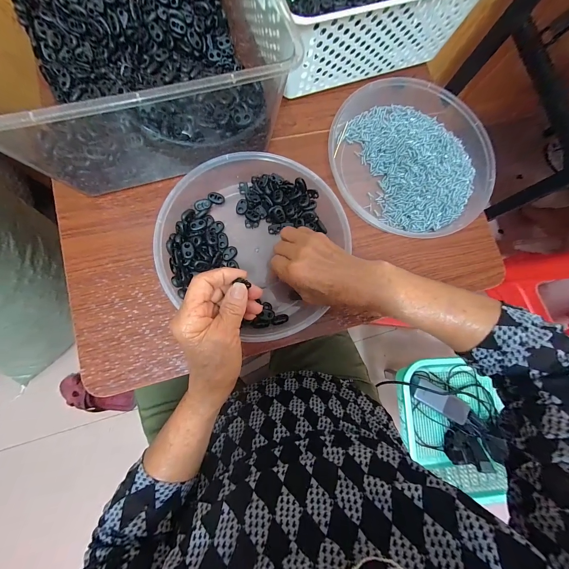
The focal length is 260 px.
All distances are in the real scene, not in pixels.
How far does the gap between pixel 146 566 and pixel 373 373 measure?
0.79m

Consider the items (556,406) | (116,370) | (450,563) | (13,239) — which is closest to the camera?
(450,563)

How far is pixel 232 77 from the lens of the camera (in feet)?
0.72

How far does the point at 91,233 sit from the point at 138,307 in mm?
112

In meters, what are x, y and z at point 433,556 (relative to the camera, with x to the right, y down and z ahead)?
(0.098, 0.179, 0.169)

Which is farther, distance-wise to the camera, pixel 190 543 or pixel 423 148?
pixel 423 148

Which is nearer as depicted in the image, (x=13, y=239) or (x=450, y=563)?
(x=450, y=563)

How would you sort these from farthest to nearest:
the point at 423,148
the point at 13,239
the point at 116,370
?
the point at 13,239
the point at 423,148
the point at 116,370

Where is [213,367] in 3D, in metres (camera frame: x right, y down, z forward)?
(-0.062, 0.071, 0.221)

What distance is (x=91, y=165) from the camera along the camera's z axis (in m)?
0.28

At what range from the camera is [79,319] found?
30.8 cm

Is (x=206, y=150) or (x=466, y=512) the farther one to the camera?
(x=206, y=150)

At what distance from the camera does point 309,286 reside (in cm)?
25.3

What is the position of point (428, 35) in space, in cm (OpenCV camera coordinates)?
(20.9, -36.0, 36.9)

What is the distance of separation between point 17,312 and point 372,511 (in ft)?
2.24

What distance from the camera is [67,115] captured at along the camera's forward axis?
0.20m

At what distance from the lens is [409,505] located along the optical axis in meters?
0.19

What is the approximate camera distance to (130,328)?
0.31m

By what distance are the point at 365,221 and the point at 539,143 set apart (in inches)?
49.90

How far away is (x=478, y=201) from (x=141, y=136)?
0.44m

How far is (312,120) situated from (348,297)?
0.969ft

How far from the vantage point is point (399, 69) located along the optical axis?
419 mm

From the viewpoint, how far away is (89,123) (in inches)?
10.56
